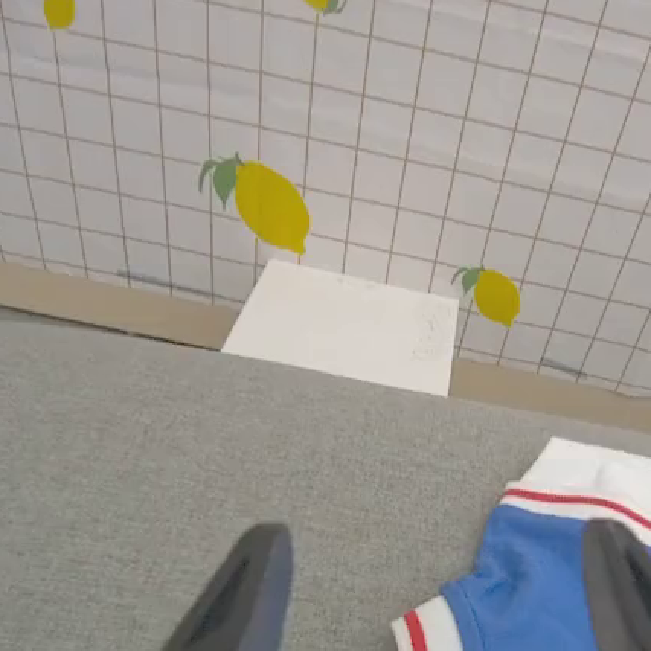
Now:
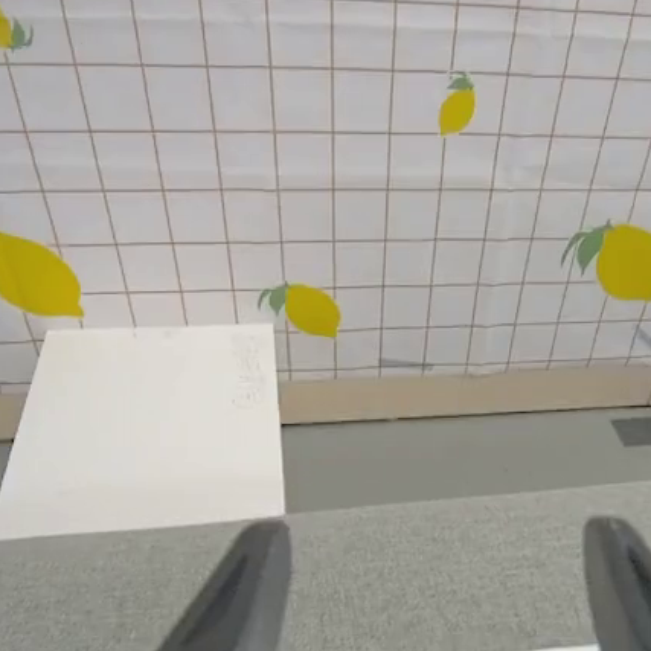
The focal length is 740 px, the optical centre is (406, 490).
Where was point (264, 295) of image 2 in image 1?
[460, 272]
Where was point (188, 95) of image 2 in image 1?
[453, 82]
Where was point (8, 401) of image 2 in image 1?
[219, 313]
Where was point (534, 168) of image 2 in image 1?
out of view
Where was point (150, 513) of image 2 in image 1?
hidden
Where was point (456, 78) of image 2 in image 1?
out of view
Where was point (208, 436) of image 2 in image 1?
[386, 374]
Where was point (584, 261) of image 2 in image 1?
out of view
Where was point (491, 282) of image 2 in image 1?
out of view
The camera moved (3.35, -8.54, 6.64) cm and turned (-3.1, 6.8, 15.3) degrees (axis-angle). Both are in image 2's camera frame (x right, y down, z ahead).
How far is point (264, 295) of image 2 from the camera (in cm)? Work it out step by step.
Same point in image 1: (460, 272)
Lens distortion: small
Corrected for the turn = (460, 272) rotated by (3.1, -6.8, -15.3) degrees = (307, 232)
Parallax in y = 232 - 295 = -63 px
Pixels from centre = 232 - 490 = -258 px
Depth = (focal length * move down - pixels from centre * move ahead) / parallax = (740 * (-8.54) - (-258) * 6.64) / (-63) = (-6319.6 - (-1713.12)) / (-63) = -4606.48 / (-63) = 73.1 cm
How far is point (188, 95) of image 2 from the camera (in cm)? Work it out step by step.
Same point in image 1: (453, 82)
Lens distortion: small
Corrected for the turn = (453, 82) rotated by (3.1, -6.8, -15.3) degrees = (247, 39)
Parallax in x = 247 - 188 = 59 px
Pixels from centre = 247 - 406 = -159 px
Depth = (focal length * move right - pixels from centre * move ahead) / parallax = (740 * 3.35 - (-159) * 6.64) / 59 = (2479 - (-1055.76)) / 59 = 3534.76 / 59 = 59.9 cm
